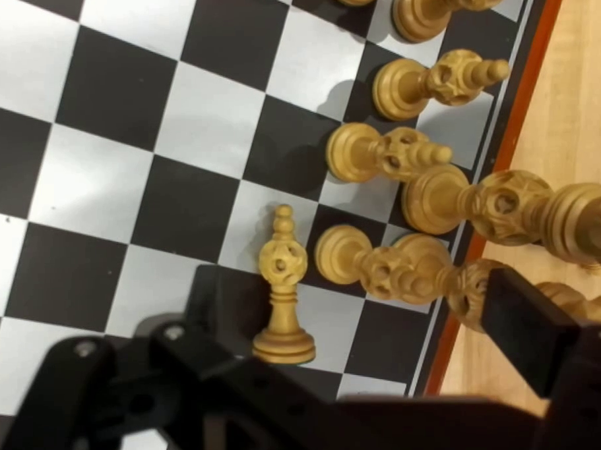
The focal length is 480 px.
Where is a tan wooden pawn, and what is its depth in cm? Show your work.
Position in the image: (284, 344)
Edge pixels: (284, 204), (284, 364)
Span in pixels = 364 − 204 = 160 px
Physical span ≈ 6.8 cm
Depth = focal length × physical span / span in pixels = 480 × 6.8 / 160 = 20.4 cm
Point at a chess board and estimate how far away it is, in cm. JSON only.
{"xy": [128, 116], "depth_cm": 19.7}
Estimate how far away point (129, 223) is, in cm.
20.2
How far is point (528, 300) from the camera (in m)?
0.135
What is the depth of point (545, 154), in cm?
29.6
